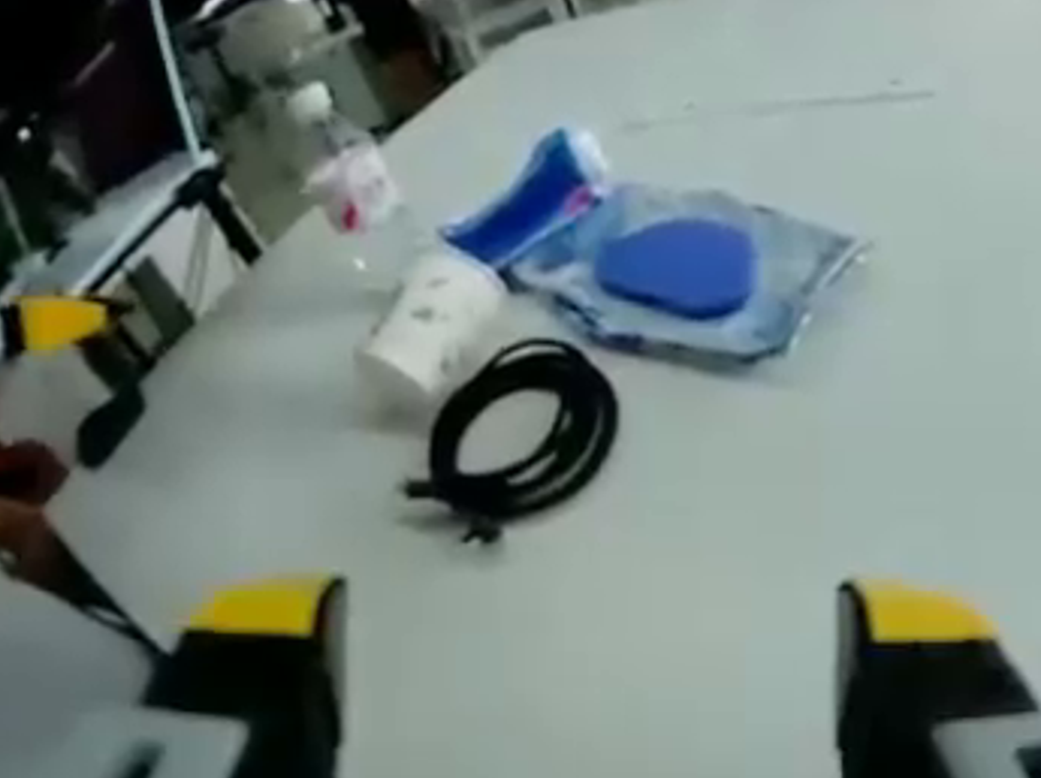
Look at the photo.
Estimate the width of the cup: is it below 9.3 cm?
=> Yep.
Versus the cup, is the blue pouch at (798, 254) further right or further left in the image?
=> right
